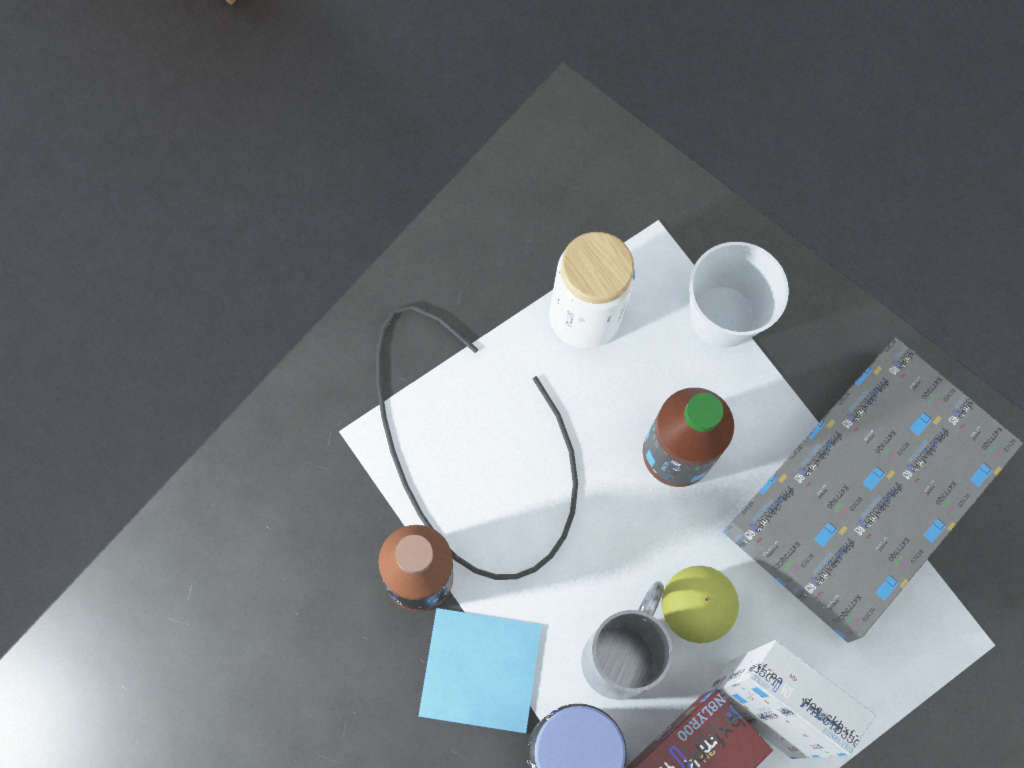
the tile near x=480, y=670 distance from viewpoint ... 3.9 ft
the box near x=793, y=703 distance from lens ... 3.3 ft
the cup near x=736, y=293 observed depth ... 4.2 ft
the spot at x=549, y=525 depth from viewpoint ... 4.0 ft
